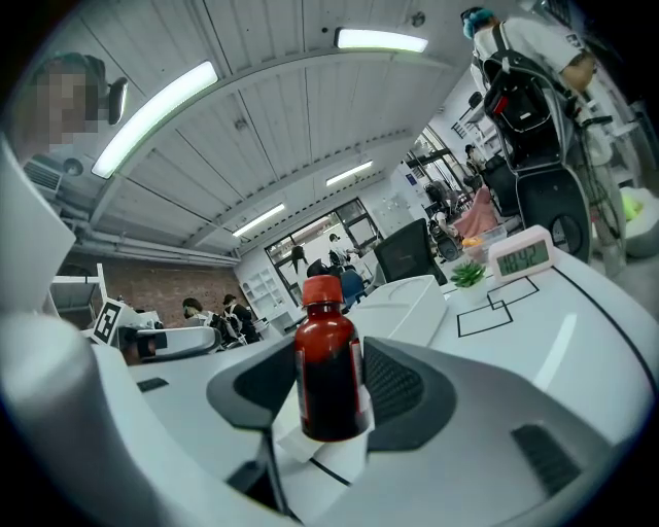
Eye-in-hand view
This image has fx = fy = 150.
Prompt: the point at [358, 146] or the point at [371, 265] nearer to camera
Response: It's the point at [371, 265].

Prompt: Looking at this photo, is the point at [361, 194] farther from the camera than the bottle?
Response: yes

